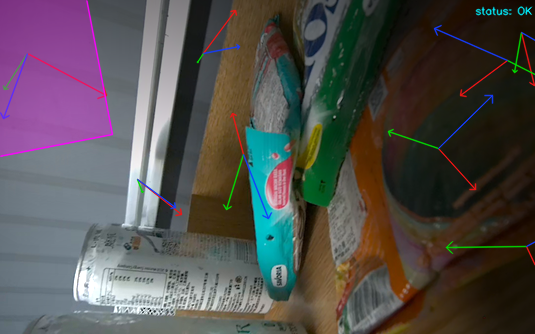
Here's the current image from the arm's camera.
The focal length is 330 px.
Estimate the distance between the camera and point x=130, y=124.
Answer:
Its depth is about 0.341 m.
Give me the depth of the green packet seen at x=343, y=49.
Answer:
Roughly 0.130 m.
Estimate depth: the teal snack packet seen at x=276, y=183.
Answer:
Maybe 0.162 m.
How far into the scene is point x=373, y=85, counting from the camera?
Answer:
0.123 m.
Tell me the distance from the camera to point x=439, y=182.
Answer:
I'd say 0.082 m.
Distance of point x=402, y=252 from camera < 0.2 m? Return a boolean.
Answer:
True
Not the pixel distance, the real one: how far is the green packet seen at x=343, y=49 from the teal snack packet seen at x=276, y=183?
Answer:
Roughly 0.065 m.
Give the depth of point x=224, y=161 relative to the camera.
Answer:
It's roughly 0.352 m from the lens.
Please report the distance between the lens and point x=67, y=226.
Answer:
The depth is 0.401 m.
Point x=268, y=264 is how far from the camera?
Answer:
Somewhere near 0.205 m.
